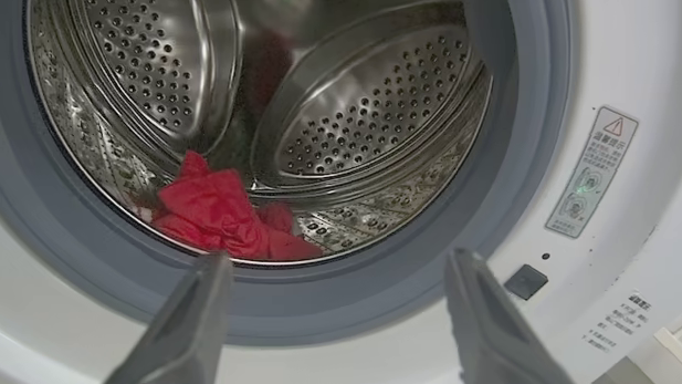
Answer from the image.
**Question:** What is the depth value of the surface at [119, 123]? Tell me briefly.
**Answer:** The z-distance from the camera to the surface at [119, 123] is 695 mm.

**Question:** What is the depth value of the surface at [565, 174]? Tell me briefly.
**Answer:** The z-distance from the camera to the surface at [565, 174] is 326 mm.

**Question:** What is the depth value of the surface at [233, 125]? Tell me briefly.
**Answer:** The z-distance from the camera to the surface at [233, 125] is 716 mm.

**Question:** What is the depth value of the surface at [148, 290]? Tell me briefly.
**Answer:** The z-distance from the camera to the surface at [148, 290] is 361 mm.

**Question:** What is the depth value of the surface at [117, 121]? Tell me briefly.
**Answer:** The z-distance from the camera to the surface at [117, 121] is 693 mm.

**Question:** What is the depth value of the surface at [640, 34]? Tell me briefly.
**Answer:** The z-distance from the camera to the surface at [640, 34] is 286 mm.

